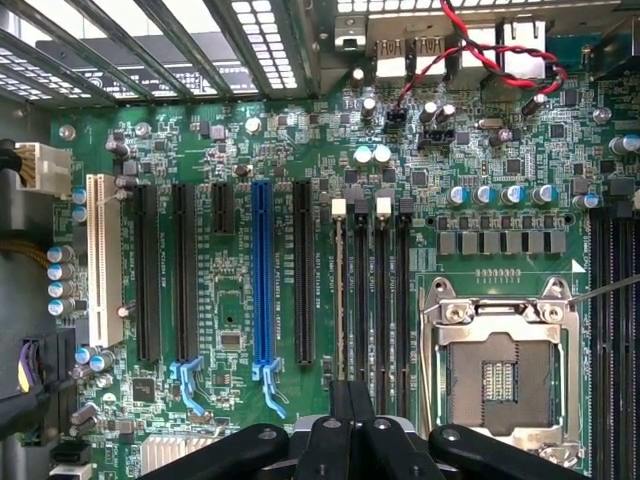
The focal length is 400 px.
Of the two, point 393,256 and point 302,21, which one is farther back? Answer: point 393,256
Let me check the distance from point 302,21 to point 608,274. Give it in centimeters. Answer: about 18.0 cm
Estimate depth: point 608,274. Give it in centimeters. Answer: about 18.8 cm
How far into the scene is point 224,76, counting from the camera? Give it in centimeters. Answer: about 20.3 cm
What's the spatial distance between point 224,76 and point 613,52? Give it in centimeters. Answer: about 18.5 cm
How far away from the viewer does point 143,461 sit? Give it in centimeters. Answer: about 20.1 cm
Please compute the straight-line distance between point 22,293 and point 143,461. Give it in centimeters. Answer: about 10.6 cm
